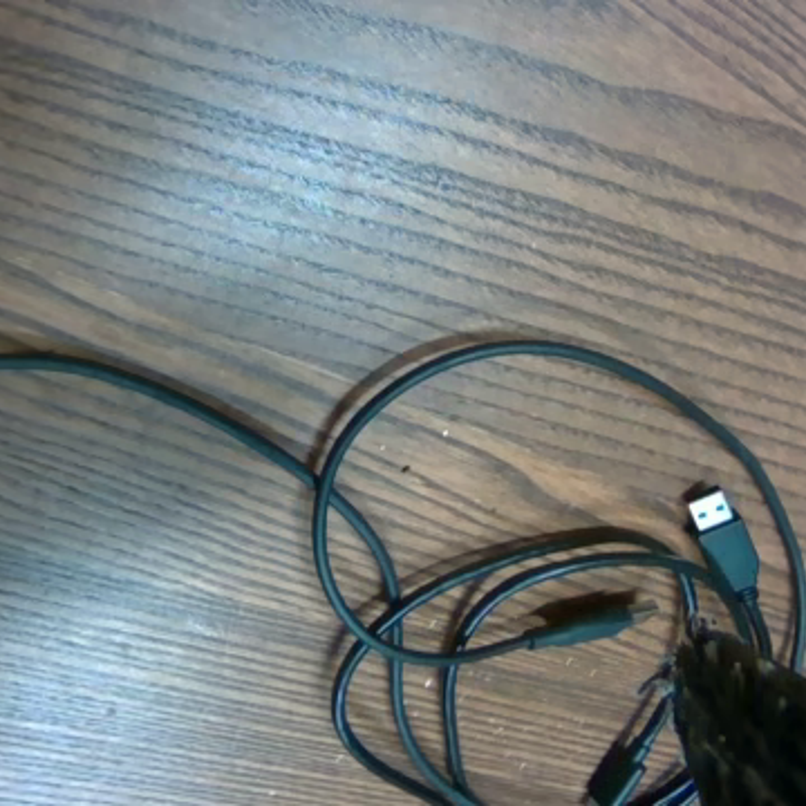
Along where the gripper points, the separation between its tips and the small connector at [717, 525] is 13.4 centimeters.
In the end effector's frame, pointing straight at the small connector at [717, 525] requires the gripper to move down.
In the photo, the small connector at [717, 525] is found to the right of the gripper.
